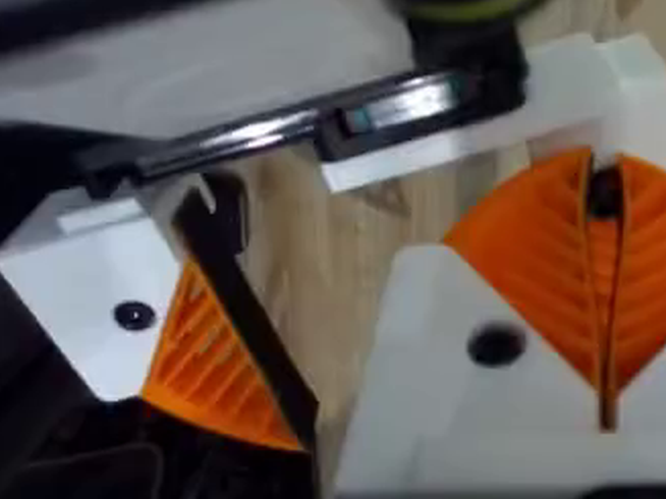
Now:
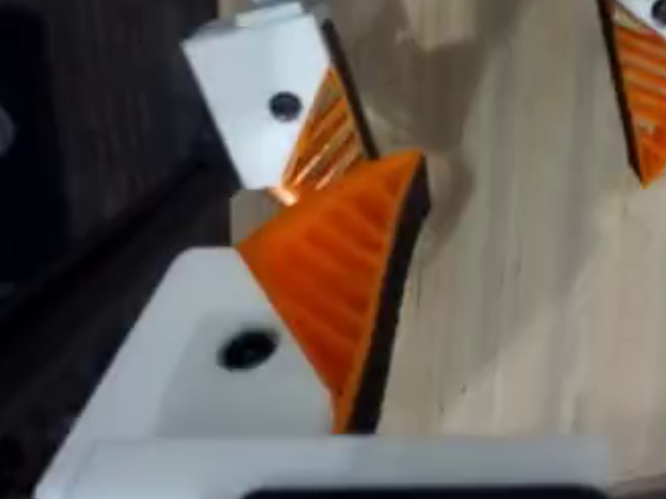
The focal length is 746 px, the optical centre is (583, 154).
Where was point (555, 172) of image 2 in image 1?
hidden
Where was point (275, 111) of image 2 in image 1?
[123, 321]
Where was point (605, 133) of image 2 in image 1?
hidden
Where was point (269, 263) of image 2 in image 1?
on the gripper
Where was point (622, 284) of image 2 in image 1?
hidden
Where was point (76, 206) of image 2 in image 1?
hidden
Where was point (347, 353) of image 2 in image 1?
on the gripper
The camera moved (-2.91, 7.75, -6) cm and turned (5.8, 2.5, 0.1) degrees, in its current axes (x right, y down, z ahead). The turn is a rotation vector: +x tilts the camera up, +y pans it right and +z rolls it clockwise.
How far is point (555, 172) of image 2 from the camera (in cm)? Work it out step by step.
Same point in image 1: hidden, so can't triangulate
Depth ≈ 45.6 cm
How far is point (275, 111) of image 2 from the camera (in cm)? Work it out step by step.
Same point in image 1: (123, 321)
Lens distortion: small
Corrected for the turn = (123, 321) rotated by (-5.8, -2.5, -0.1) degrees = (63, 410)
Shift in y = 410 − 111 = 299 px
Pixels from centre = 410 − 154 = 256 px
Depth = (focal length × move down − pixels from centre × move ahead) ÷ shift = (746 × 7.75 − 256 × (-6)) ÷ 299 = (5781.5 − (-1536)) ÷ 299 = 7317.5 ÷ 299 = 24.5 cm
